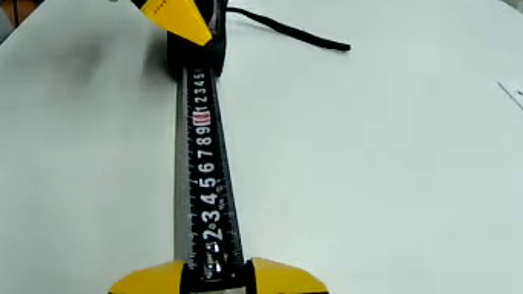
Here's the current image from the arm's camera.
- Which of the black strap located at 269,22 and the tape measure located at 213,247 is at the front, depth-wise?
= tape measure
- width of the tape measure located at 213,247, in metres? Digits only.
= 0.024
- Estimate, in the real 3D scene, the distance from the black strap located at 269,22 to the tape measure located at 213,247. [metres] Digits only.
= 0.254
